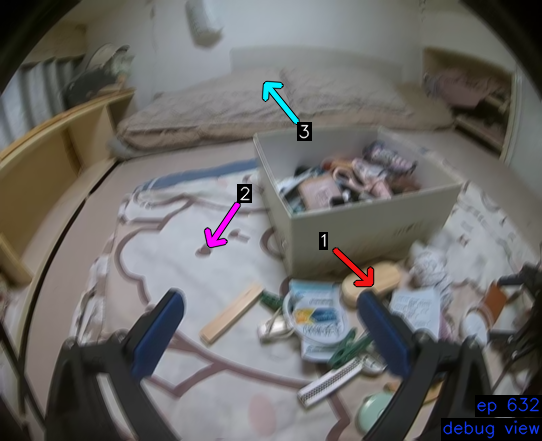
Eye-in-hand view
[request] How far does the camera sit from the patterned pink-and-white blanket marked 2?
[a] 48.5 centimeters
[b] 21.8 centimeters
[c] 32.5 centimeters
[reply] [c]
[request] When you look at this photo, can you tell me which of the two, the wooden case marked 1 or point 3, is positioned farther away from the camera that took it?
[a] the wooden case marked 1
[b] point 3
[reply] [b]
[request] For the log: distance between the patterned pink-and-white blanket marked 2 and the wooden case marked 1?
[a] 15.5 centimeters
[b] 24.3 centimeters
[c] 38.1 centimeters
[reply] [b]
